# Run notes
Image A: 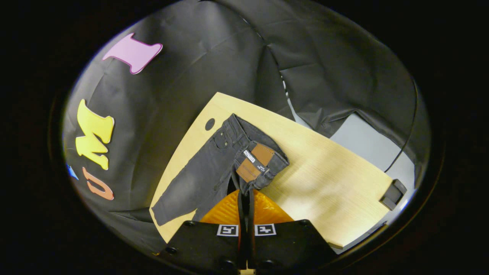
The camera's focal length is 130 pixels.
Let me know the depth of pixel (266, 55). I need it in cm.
48.3 cm
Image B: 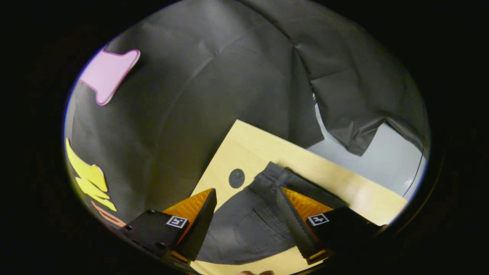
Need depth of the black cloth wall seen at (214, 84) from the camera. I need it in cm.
27.9 cm
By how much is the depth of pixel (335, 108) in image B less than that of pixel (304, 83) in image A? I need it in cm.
11.1 cm
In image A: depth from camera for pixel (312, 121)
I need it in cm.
87.8 cm
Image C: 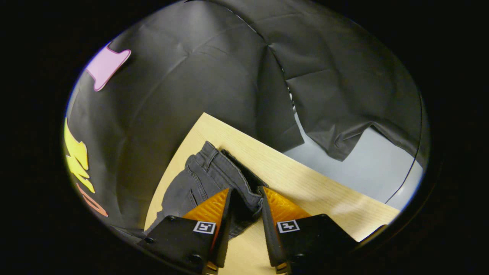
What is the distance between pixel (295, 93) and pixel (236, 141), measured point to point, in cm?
49.5 cm
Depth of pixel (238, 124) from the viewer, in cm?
44.8 cm
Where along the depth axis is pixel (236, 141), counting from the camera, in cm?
22.0 cm
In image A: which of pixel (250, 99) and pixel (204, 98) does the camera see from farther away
Pixel (250, 99)
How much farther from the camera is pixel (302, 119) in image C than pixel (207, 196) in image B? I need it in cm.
54.4 cm
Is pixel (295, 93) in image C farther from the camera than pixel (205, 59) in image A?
Yes
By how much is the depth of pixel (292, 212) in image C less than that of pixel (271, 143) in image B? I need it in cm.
18.4 cm
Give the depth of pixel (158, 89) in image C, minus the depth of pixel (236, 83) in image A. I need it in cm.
-25.3 cm
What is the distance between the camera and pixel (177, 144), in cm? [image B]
30.7 cm
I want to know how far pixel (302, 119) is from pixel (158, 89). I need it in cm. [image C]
71.5 cm
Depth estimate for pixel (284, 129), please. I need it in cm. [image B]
44.9 cm
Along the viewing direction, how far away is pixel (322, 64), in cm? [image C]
34.9 cm
